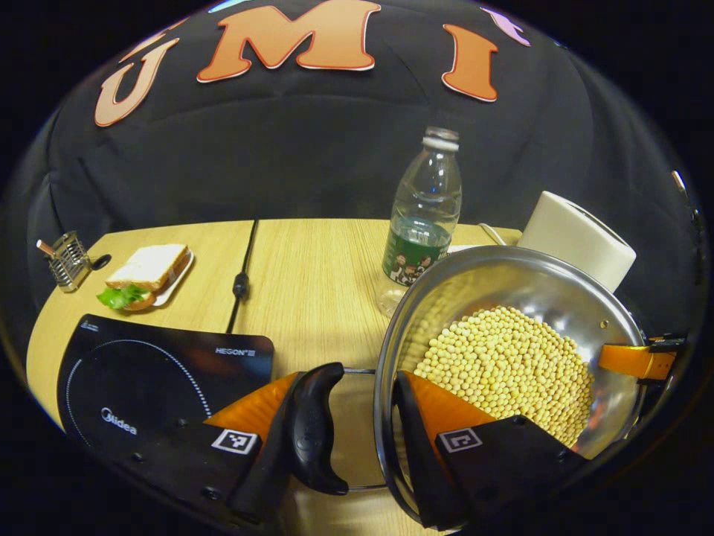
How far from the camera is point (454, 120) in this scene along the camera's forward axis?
1.128 ft

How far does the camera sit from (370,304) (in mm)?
290

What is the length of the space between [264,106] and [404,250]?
371mm

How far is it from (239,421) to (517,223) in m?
0.696

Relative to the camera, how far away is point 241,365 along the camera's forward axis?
154mm

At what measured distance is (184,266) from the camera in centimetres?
29.2

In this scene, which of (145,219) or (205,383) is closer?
(205,383)

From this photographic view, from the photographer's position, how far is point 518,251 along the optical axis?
183 mm

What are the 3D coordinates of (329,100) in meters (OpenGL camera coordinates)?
(-0.041, 0.326, -0.309)

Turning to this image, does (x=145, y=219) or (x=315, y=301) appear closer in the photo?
(x=315, y=301)

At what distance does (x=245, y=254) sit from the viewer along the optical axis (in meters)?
0.345

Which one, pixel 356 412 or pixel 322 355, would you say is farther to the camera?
pixel 322 355

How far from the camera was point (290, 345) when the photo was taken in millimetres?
227

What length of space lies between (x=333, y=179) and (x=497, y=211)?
402 millimetres

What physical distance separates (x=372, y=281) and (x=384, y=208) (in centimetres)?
23.0

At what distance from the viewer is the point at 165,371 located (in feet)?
0.417

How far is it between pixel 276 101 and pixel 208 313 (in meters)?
0.394

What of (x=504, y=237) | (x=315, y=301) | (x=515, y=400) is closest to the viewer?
(x=515, y=400)

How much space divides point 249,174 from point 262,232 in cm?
13.4

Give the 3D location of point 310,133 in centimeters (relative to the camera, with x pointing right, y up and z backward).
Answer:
(-7.8, 26.8, -35.1)

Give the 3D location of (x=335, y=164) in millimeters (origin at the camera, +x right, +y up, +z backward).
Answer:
(-37, 218, -401)

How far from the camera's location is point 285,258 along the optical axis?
35.0cm

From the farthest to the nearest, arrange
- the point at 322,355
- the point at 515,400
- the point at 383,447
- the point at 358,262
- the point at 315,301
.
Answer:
the point at 358,262 > the point at 315,301 > the point at 322,355 > the point at 515,400 > the point at 383,447
